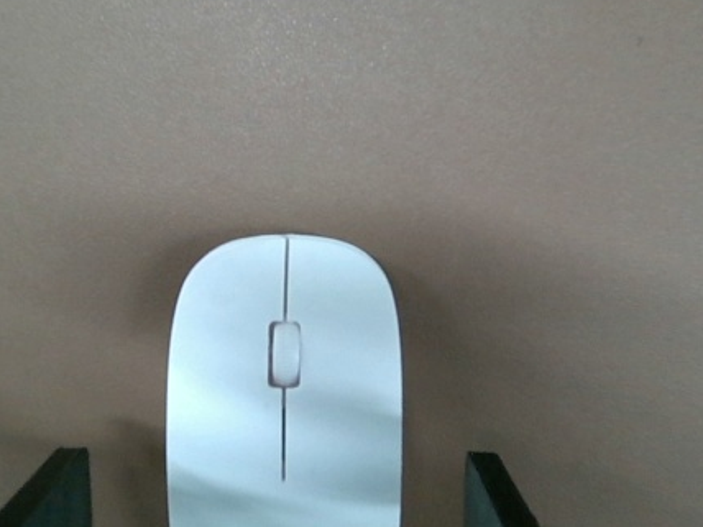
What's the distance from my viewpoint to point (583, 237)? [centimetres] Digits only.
17.5

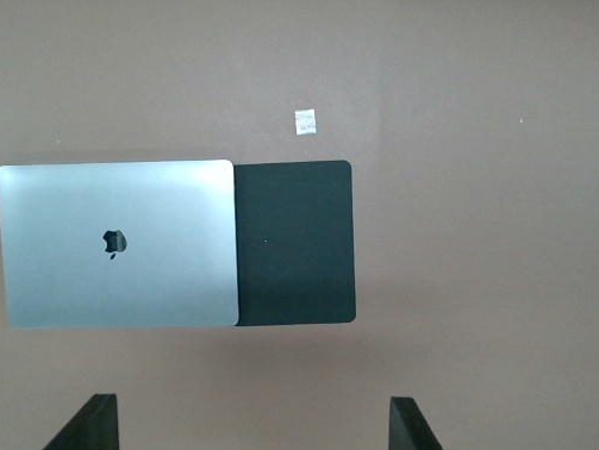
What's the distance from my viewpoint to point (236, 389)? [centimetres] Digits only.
60.1

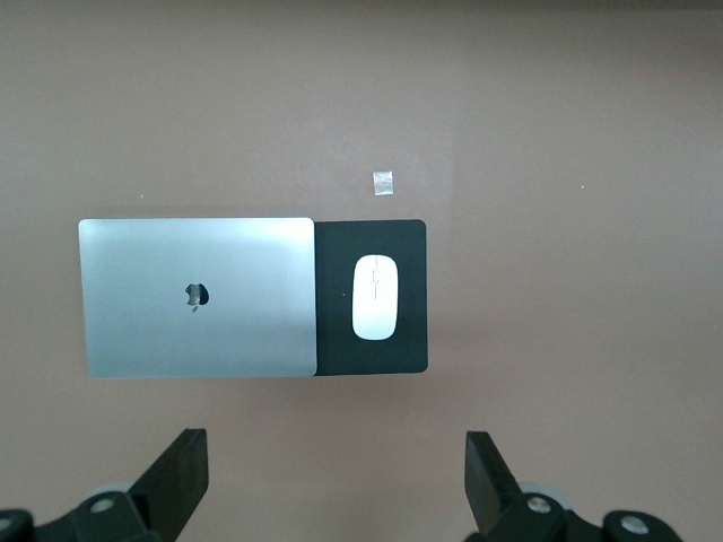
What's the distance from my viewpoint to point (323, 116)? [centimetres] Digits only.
56.4

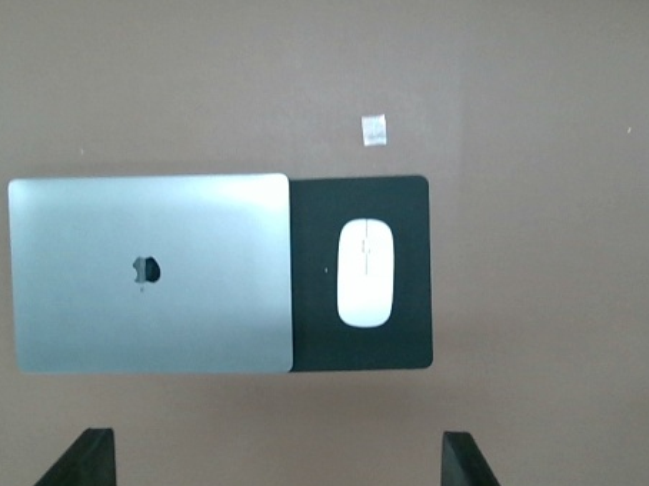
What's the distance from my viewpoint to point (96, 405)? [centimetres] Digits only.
60.8

